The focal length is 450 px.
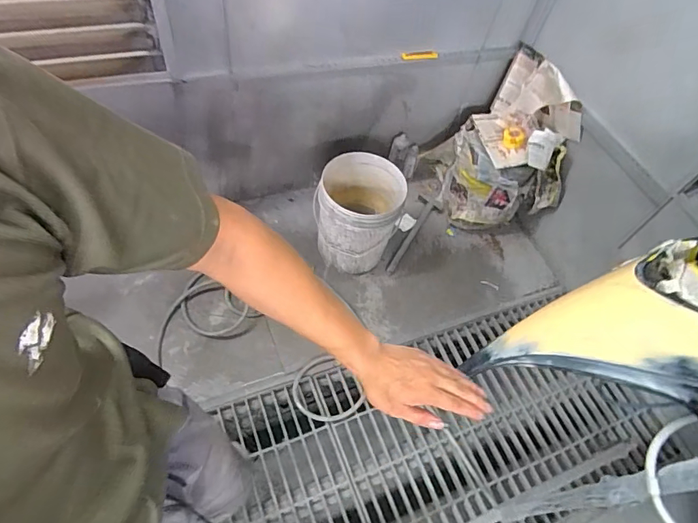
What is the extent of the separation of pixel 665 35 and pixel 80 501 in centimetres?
183.8

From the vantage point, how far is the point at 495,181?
1678 millimetres

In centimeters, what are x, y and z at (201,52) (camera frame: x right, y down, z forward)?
(-39.3, -55.6, 123.9)

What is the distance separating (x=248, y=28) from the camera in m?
1.240

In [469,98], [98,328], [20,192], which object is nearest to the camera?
[20,192]

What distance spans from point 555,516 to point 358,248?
1.054 m

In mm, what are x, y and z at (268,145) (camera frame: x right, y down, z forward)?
(-273, -395, 1563)

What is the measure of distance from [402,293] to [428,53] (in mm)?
840

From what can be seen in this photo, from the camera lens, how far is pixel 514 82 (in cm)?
169.2

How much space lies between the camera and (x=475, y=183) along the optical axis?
5.719 ft

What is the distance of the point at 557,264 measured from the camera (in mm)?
1788

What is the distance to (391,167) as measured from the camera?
153.0 centimetres

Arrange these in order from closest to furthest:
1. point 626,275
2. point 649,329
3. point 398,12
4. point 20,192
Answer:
1. point 20,192
2. point 649,329
3. point 626,275
4. point 398,12

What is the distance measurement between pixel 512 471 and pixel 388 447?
40.5 centimetres

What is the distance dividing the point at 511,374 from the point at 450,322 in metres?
0.284

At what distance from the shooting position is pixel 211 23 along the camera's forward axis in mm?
1196

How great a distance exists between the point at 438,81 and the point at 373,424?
123.6 centimetres

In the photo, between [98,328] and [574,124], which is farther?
[574,124]

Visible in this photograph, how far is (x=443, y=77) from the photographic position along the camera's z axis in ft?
5.435

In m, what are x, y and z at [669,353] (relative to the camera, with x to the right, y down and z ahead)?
(0.452, 0.130, 0.612)

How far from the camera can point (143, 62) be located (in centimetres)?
113.0

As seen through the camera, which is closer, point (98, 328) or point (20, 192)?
point (20, 192)

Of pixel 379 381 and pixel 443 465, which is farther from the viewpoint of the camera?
pixel 443 465
